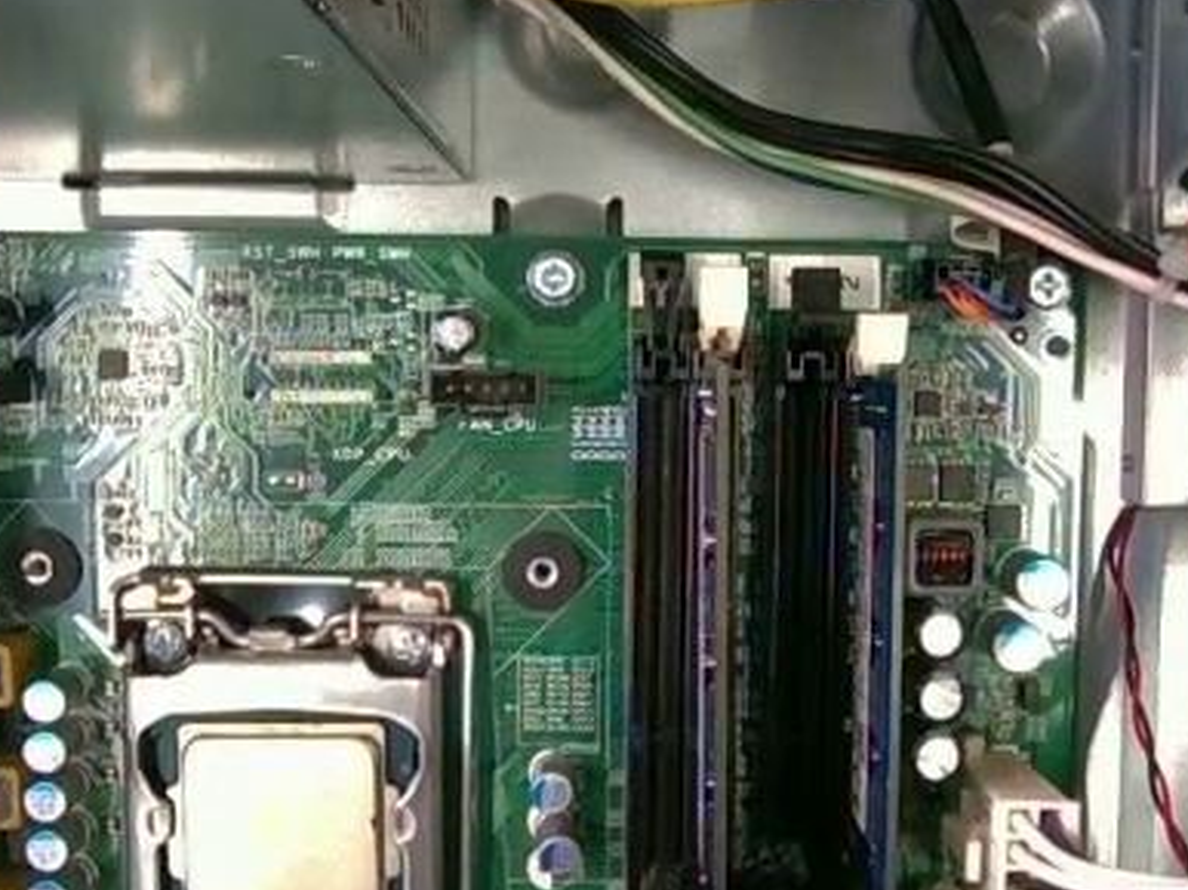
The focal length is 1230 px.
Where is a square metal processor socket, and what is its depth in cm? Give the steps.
Location: (278, 802)
Opposite edges: (176, 833), (383, 833)
Apparent span = 383 − 176 = 207 px
True span ≈ 3.0 cm
Distance = focal length × true span / apparent span = 1230 × 3.0 / 207 = 17.8 cm
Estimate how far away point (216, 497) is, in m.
0.181
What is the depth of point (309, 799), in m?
0.178
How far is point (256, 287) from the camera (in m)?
0.179
